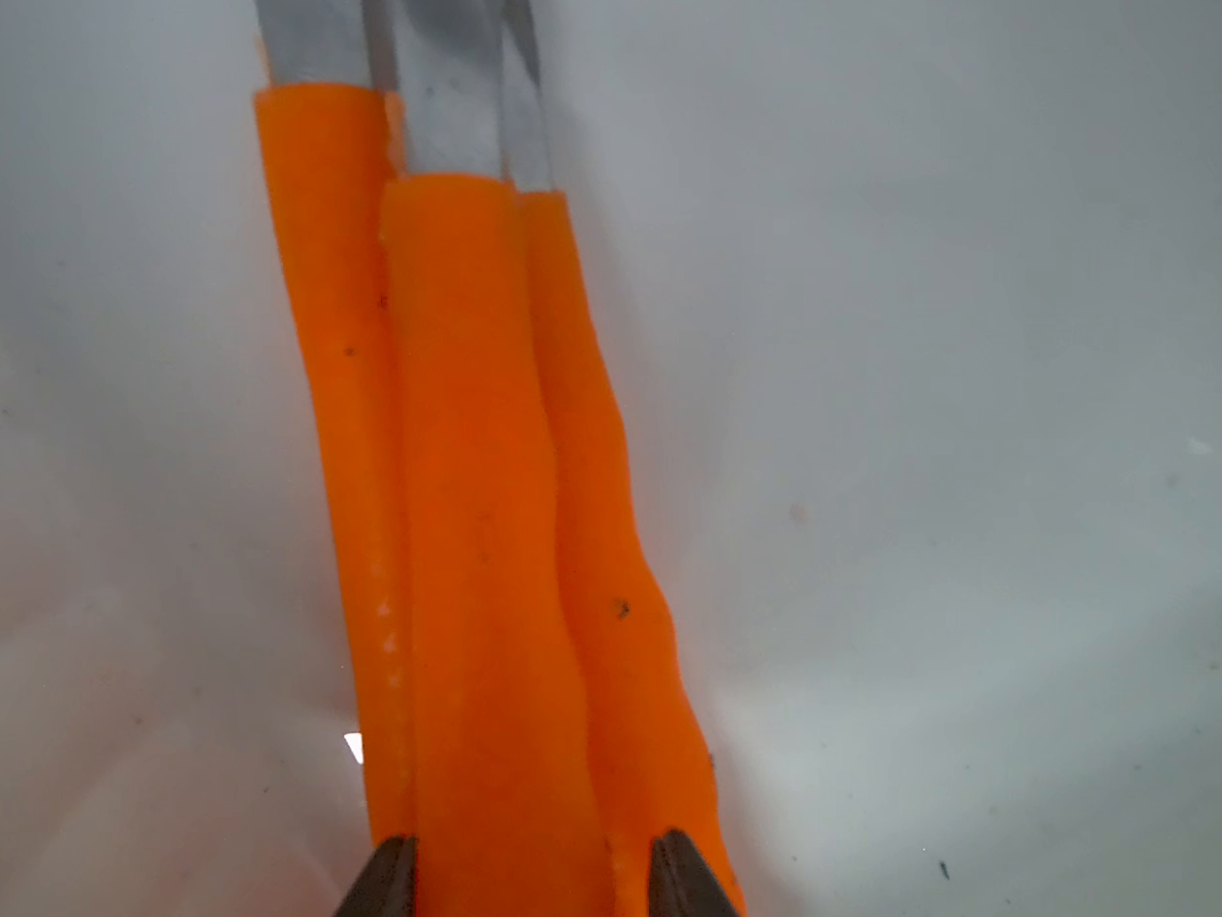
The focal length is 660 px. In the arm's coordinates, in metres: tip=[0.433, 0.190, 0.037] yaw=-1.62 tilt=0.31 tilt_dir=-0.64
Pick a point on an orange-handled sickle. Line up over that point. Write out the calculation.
Orange-handled sickle: at (320, 123)
Where the gripper would land: (540, 871)
Error right in the picture ≈ -0.026 m
Error up in the picture ≈ 0.092 m
Picture right, in the arm's axes = (cos(yaw), sin(yaw)) = (cos(-1.62), sin(-1.62)) = (-0.049, -0.999)
Picture up, in the arm's axes = (-sin(yaw), cos(yaw)) = (0.999, -0.049)
Move = error right × picture right + error up × picture up = -0.026 × (-0.049, -0.999) + 0.092 × (0.999, -0.049) = (0.093, 0.021) m
Goal = tip + move = (0.433, 0.190) + (0.093, 0.021) = (0.526, 0.211) m
Length of the move = √(0.093² + 0.021²) = 0.095 m
Lined up already (within 0.02 m)? 0.095 ≥ 0.02, so no
